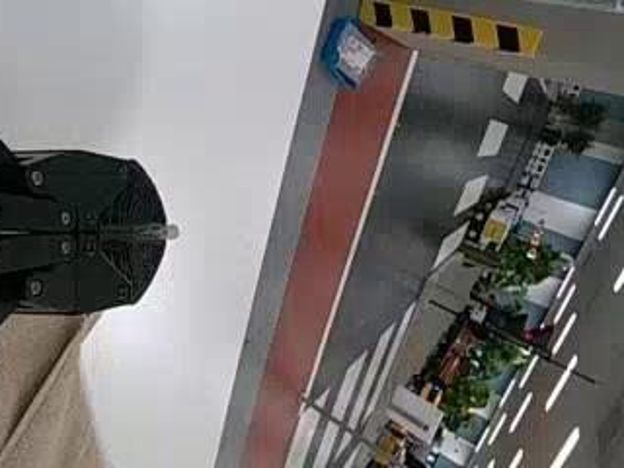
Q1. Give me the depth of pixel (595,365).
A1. Maybe 257.7 in.

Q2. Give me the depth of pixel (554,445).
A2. Maybe 259.9 in.

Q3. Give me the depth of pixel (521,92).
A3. Maybe 293.5 in.

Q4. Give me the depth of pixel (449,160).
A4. Maybe 194.2 in.

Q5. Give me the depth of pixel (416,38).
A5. Maybe 87.3 in.

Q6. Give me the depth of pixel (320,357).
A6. Maybe 145.8 in.

